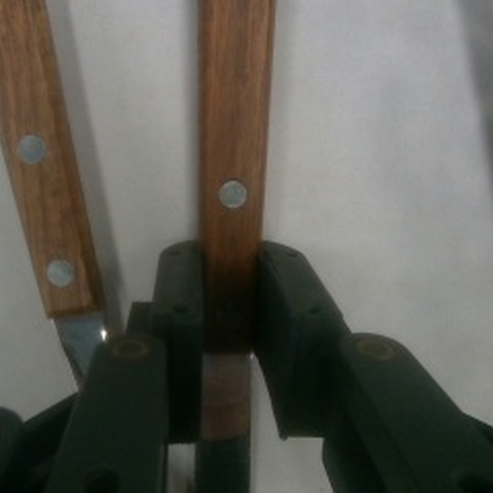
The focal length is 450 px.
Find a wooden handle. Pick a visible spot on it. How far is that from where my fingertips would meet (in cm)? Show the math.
Where the fingertips would meet: pixel (223, 280), depth ≈ 11.2 cm
Wooden handle: pixel (11, 33), depth ≈ 8.9 cm
Ahead = object depth - fingertip depth = 8.9 - 11.2 = -2.3 cm
Right of the fingertips ≈ -4.4 cm
Down from the fingertips ≈ -5.1 cm
Total distance = √(ahead² + right² + down²) = √((-2.3)² + (-4.4)² + (-5.1)²) = 7.1 cm
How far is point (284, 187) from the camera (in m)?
0.104
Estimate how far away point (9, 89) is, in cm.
9.1
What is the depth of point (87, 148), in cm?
10.2
